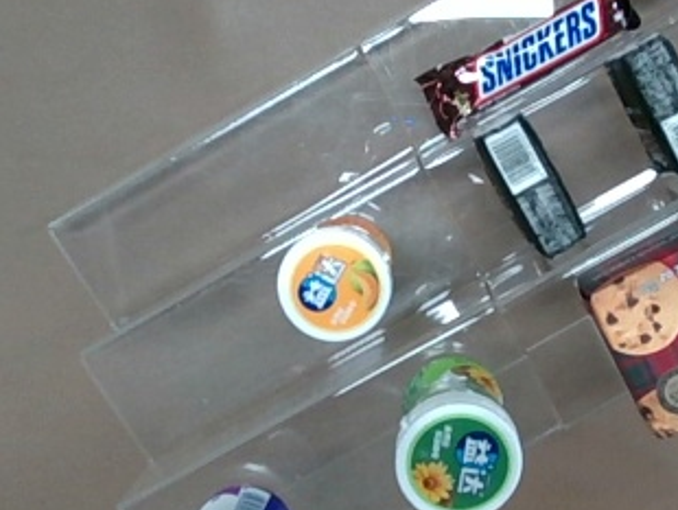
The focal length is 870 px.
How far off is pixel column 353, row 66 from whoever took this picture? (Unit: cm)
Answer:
56 centimeters
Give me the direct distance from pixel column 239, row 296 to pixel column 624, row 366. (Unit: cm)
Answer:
27 centimeters
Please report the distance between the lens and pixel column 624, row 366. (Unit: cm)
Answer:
40 centimeters
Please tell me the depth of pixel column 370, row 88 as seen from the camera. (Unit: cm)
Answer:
56 centimeters
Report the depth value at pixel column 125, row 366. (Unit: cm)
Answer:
61 centimeters
